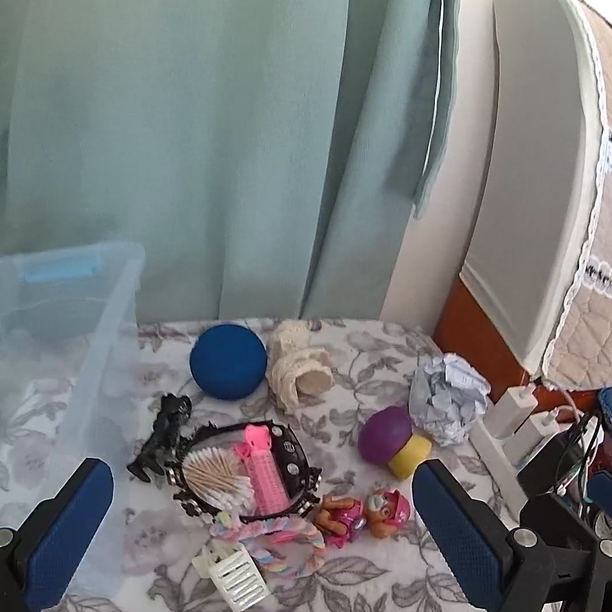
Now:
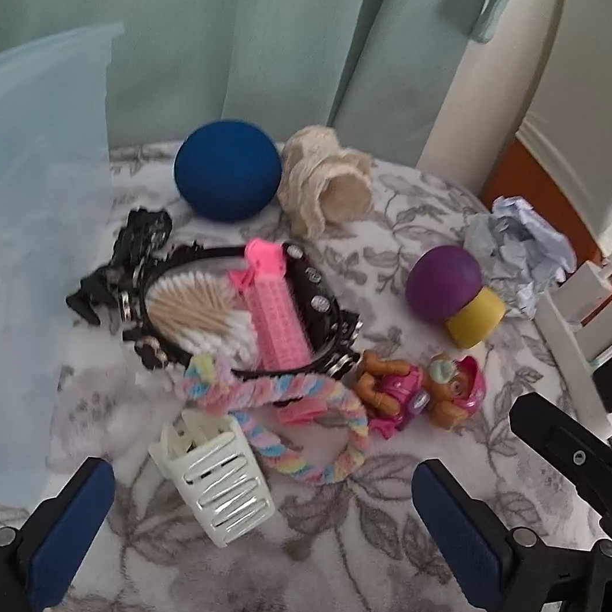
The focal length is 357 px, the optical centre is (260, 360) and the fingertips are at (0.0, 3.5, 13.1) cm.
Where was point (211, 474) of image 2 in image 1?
[230, 573]
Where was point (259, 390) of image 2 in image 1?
[255, 528]
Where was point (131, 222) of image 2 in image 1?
[164, 408]
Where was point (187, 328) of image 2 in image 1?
[210, 488]
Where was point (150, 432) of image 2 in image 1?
[190, 550]
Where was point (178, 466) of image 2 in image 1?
[213, 570]
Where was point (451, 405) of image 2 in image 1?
[383, 524]
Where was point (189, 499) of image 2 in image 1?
[220, 587]
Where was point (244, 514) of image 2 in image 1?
[250, 594]
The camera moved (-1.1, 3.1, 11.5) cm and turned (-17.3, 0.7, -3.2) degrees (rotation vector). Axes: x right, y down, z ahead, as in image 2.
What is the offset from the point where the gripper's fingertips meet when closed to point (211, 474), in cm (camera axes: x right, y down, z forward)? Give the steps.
In image 1: (230, 573)
Lens distortion: too large to triangulate
Depth ≈ 12.2 cm
Right of the camera ≈ -1.7 cm
Down from the camera ≈ 4.1 cm
From the fingertips = (right, down, depth) - fingertips = (-1.7, 4.1, 12.2) - (0.0, 3.5, 13.1) = (-1.7, 0.6, -0.9) cm
Is that point where the fingertips would close? yes
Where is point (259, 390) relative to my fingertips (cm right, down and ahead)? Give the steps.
In image 1: (255, 528)
Lens distortion: too large to triangulate
Depth ≈ 13.6 cm
Right of the camera = (x - centre x) · depth / focal length = (259 - 260) · 13.6 / 357 = 0.0 cm
Down from the camera = (y - centre y) · depth / focal length = (390 - 360) · 13.6 / 357 = 1.1 cm
From the fingertips = (right, down, depth) - fingertips = (0.0, 1.1, 13.6) - (0.0, 3.5, 13.1) = (0.0, -2.4, 0.5) cm
Is that point where the fingertips would close? no
